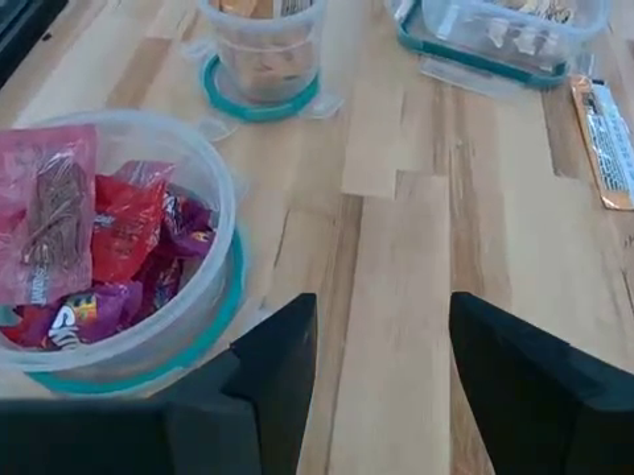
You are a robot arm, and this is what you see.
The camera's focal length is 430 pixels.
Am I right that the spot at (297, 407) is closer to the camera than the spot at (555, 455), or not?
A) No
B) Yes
A
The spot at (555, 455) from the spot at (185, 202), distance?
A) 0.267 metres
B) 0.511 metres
A
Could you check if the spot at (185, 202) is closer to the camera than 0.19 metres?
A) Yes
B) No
B
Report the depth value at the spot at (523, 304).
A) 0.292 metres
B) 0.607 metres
A
